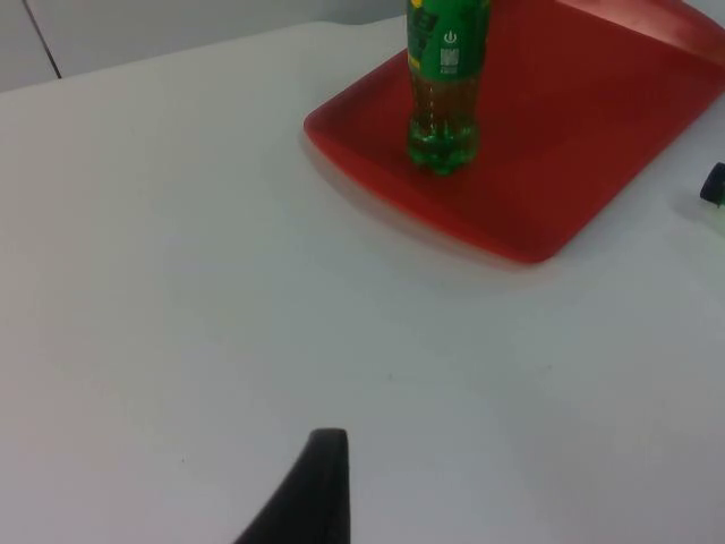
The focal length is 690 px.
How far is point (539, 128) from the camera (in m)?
0.61
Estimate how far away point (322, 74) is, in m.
0.68
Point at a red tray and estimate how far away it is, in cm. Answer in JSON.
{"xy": [595, 84], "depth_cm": 64.5}
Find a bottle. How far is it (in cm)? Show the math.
Location: (446, 28)
Endpoints: (412, 87), (478, 87)
Span in the image = 478 - 412 = 66 px
Real span ~ 4.9 cm
Distance = focal length * real span / span in the image = 690 * 4.9 / 66 = 51.2 cm
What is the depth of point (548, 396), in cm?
44.6
